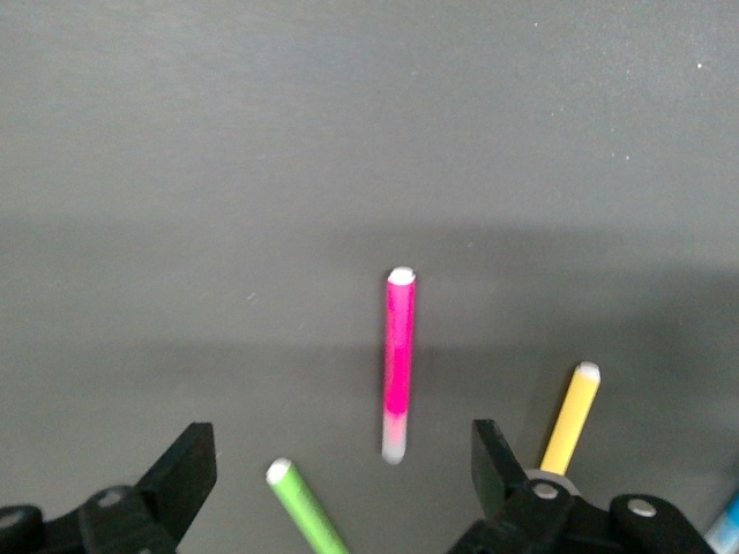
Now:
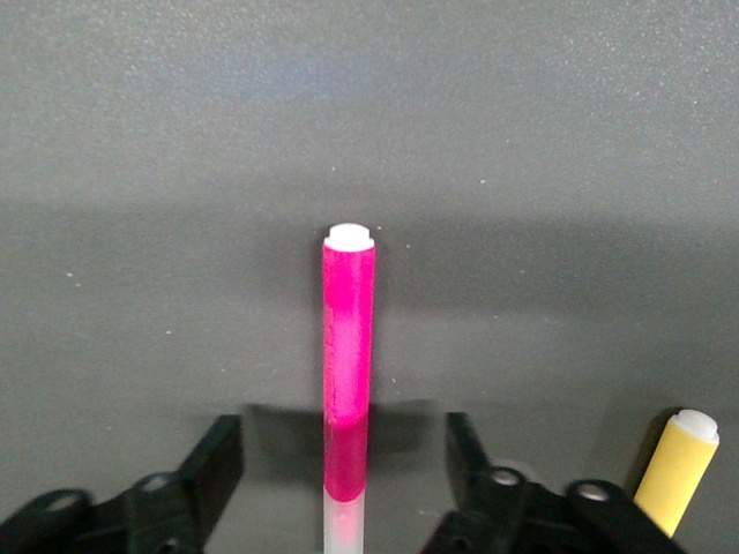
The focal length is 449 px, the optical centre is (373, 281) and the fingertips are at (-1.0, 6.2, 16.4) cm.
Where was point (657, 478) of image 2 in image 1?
[568, 405]
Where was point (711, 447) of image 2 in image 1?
[596, 385]
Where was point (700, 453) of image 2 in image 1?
[589, 386]
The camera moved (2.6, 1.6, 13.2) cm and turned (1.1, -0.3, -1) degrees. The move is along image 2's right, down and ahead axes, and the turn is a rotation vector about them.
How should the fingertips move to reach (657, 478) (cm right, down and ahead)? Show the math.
Match in image 1: (568, 405)
Lens distortion: small
Corrected for the turn = (568, 405) rotated by (-1.1, 0.3, 1) degrees = (570, 418)
Disparity in x = 570 - 657 = -87 px
Pixels from centre = 570 - 373 = 197 px
Depth = (focal length · move right - pixels from centre · move ahead) / disparity = (449 · 2.6 - 197 · 13.2) / (-87) = (1167.4 - 2600.4) / (-87) = -1433 / (-87) = 16.5 cm
Right of the camera ≈ 10.6 cm
Down from the camera ≈ 7.3 cm
Offset = (right, down, depth) - fingertips = (10.6, 7.3, 16.5) - (-1.0, 6.2, 16.4) = (11.6, 1.1, 0.1) cm
Would closing now pinch that exact spot? no
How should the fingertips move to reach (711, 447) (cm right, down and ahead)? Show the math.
Match in image 1: (596, 385)
Lens distortion: small
Corrected for the turn = (596, 385) rotated by (-1.1, 0.3, 1) degrees = (598, 398)
Disparity in x = 598 - 711 = -113 px
Pixels from centre = 598 - 373 = 225 px
Depth = (focal length · move right - pixels from centre · move ahead) / disparity = (449 · 2.6 - 225 · 13.2) / (-113) = (1167.4 - 2970) / (-113) = -1802.6 / (-113) = 16.0 cm
Right of the camera = (x - centre x) · depth / focal length = (711 - 373) · 16.0 / 449 = 12.0 cm
Down from the camera = (y - centre y) · depth / focal length = (447 - 281) · 16.0 / 449 = 5.9 cm
Offset = (right, down, depth) - fingertips = (12.0, 5.9, 16.0) - (-1.0, 6.2, 16.4) = (13.0, -0.3, -0.4) cm
Would closing now pinch that exact spot? no
